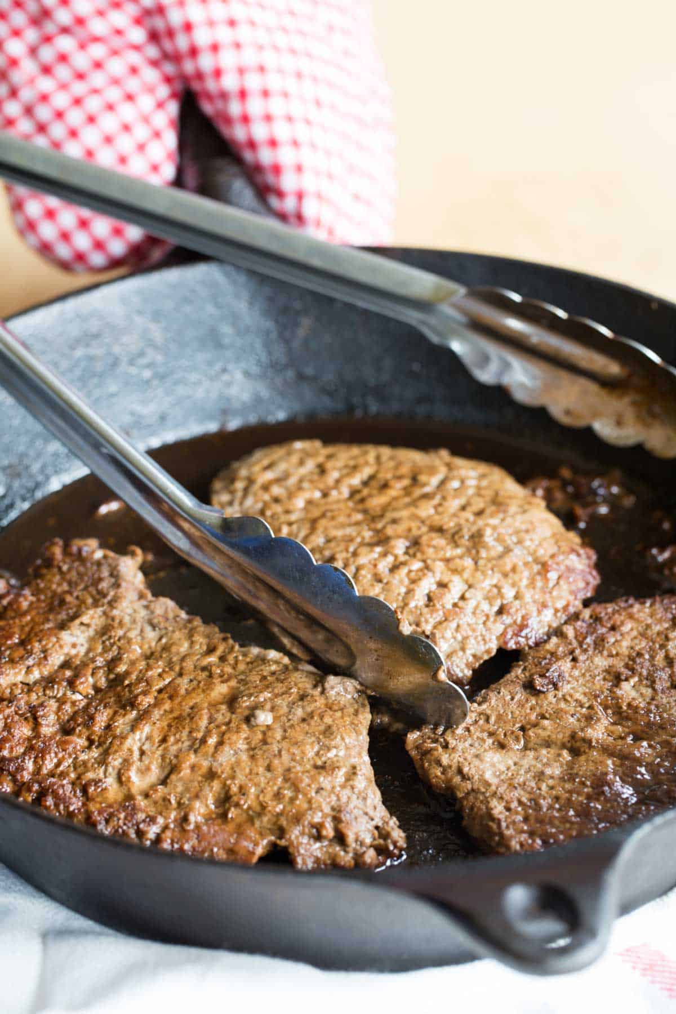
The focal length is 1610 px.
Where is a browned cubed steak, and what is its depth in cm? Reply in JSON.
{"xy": [422, 537], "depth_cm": 57.6}
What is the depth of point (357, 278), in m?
0.62
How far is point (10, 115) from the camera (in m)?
0.77
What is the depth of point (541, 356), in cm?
62.8
